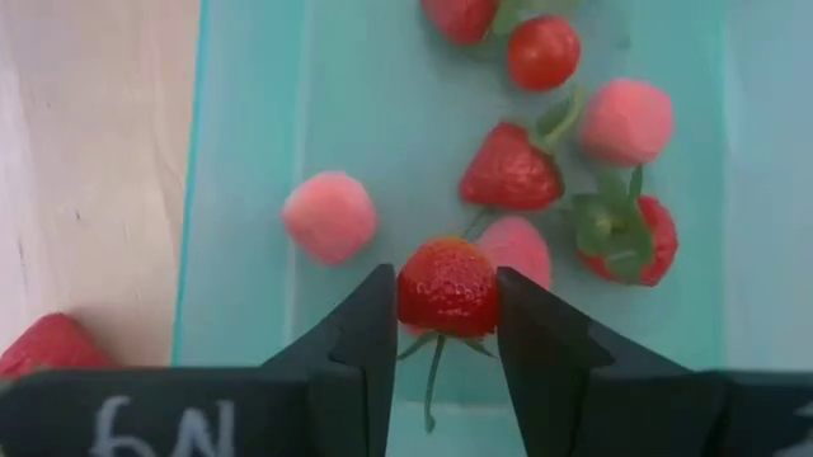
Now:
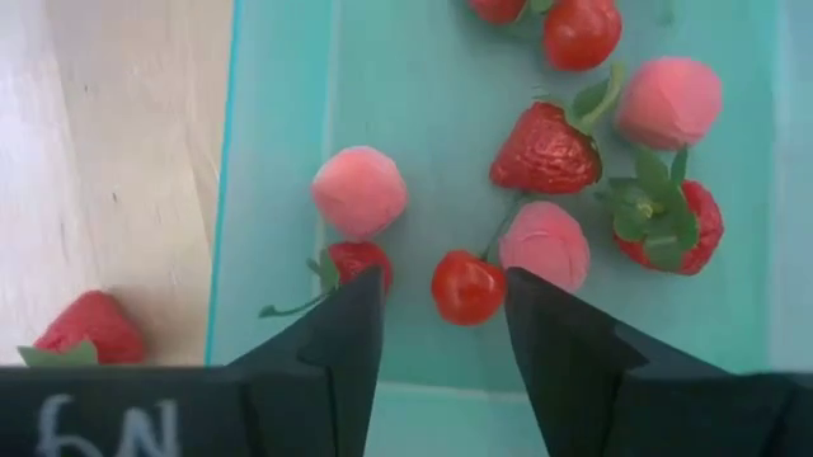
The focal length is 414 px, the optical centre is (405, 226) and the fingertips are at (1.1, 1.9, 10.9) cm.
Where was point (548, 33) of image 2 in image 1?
[512, 55]
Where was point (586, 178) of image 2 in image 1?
[549, 195]
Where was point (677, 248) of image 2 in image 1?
[636, 261]
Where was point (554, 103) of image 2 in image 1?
[518, 124]
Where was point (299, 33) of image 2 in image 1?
[268, 54]
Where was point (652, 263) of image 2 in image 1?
[614, 276]
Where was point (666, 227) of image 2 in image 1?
[625, 242]
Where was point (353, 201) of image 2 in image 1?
[324, 228]
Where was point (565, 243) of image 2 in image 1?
[531, 258]
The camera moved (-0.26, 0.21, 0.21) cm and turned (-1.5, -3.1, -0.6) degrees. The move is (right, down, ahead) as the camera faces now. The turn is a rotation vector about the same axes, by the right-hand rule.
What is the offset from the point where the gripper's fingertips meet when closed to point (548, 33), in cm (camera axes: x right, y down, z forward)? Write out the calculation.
Match in image 1: (512, 55)
Lens distortion: small
With the camera's turn undone = (512, 55) rotated by (1.5, 3.1, 0.6) degrees = (540, 41)
Disparity in x = 540 - 548 = -8 px, too small to triangulate
Estimated depth ≈ 14.1 cm
Right of the camera = (x - centre x) * depth / focal length = (548 - 405) * 14.1 / 414 = 4.9 cm
Down from the camera = (y - centre y) * depth / focal length = (33 - 226) * 14.1 / 414 = -6.6 cm
From the fingertips = (right, down, depth) - fingertips = (4.9, -6.6, 14.1) - (1.1, 1.9, 10.9) = (3.8, -8.5, 3.2) cm
Between the fingers? no
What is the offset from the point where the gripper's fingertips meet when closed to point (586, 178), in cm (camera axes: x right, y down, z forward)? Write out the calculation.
Match in image 1: (549, 195)
Lens distortion: small
With the camera's turn undone = (549, 195) rotated by (1.5, 3.1, 0.6) degrees = (575, 185)
Disparity in x = 575 - 586 = -11 px
Pixels from centre = 575 - 405 = 170 px
Depth = (focal length * move right - pixels from centre * move ahead) / disparity = (414 * (-0.26) - 170 * 0.21) / (-11) = (-107.64 - 35.7) / (-11) = -143.34 / (-11) = 13.0 cm
Right of the camera = (x - centre x) * depth / focal length = (586 - 405) * 13.0 / 414 = 5.7 cm
Down from the camera = (y - centre y) * depth / focal length = (178 - 226) * 13.0 / 414 = -1.5 cm
From the fingertips = (right, down, depth) - fingertips = (5.7, -1.5, 13.0) - (1.1, 1.9, 10.9) = (4.6, -3.4, 2.1) cm
Between the fingers? no
